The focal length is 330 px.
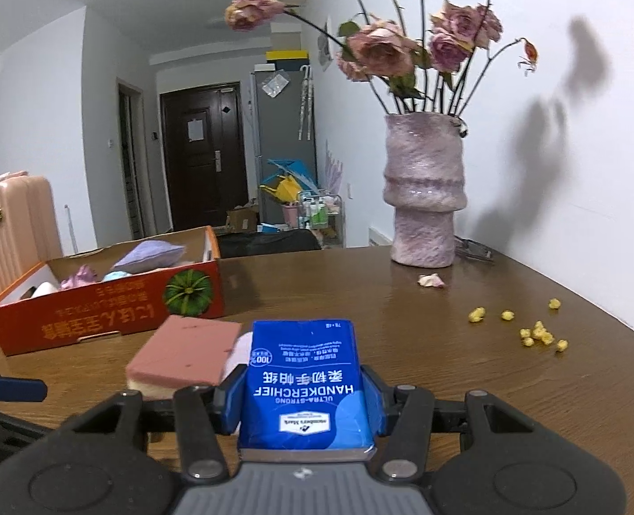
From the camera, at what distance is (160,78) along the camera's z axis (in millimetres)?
3882

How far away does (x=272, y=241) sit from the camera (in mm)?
1236

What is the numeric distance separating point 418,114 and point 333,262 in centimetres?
27.5

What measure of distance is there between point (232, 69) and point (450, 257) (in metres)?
4.64

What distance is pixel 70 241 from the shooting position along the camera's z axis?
2.33 meters

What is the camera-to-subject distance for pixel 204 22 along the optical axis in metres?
2.95

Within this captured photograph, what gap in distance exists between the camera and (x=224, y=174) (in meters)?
4.51

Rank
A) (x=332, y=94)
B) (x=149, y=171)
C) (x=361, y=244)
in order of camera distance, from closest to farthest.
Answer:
(x=361, y=244) < (x=332, y=94) < (x=149, y=171)

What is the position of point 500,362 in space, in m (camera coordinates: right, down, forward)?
(0.169, 0.091, 0.259)

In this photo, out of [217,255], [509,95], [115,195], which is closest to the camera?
[217,255]

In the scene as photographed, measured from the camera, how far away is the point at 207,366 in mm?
214

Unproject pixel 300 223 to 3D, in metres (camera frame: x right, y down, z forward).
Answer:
(-0.109, -0.234, 2.274)

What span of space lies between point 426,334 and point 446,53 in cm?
34.0

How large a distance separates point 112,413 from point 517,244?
25.47 inches

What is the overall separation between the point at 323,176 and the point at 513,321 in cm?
243.8

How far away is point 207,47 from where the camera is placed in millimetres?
3671

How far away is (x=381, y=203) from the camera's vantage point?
136.2 cm

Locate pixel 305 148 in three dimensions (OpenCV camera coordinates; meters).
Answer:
(-0.099, -1.001, 2.920)

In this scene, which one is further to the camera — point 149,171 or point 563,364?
point 149,171

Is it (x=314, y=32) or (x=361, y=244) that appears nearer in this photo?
(x=361, y=244)

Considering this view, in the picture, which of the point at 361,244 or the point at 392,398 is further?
the point at 361,244

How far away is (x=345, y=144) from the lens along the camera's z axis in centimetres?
186.8

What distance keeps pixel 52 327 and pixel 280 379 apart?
34.4 centimetres
